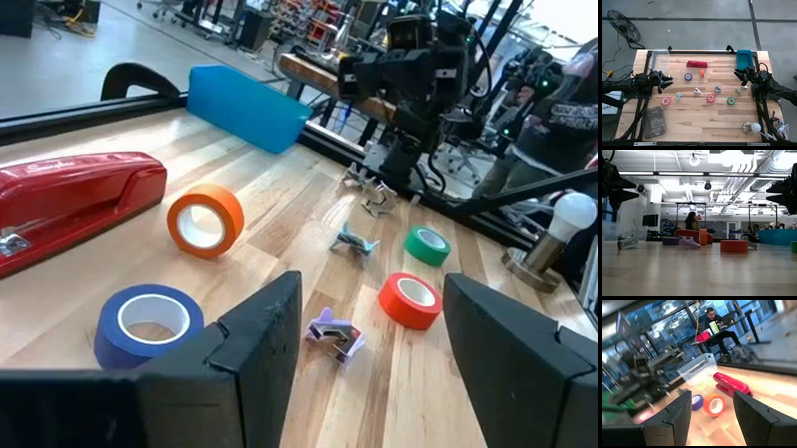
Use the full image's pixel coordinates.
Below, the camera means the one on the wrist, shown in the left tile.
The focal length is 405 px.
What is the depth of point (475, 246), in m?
0.695
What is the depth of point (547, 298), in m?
0.631
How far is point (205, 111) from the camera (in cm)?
64.2
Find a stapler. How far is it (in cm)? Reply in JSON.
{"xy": [49, 213], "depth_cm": 27.8}
